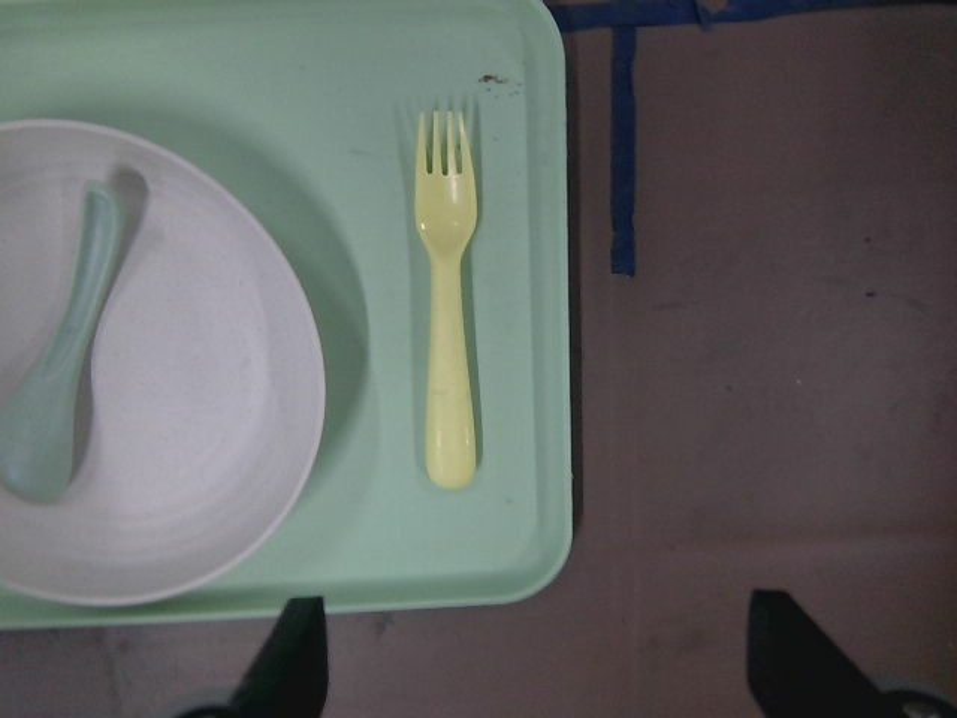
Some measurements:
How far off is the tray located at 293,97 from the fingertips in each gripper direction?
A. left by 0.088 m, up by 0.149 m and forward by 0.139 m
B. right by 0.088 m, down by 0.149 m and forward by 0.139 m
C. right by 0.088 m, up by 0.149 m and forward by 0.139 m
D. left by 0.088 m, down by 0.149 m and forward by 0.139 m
A

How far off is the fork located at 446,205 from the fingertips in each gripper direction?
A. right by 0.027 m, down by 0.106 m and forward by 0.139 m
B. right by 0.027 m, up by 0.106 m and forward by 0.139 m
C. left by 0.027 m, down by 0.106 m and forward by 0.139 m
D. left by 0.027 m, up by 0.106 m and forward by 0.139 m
D

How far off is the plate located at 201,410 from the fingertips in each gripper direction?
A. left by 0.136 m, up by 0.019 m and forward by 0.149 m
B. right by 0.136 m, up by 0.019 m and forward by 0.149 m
A

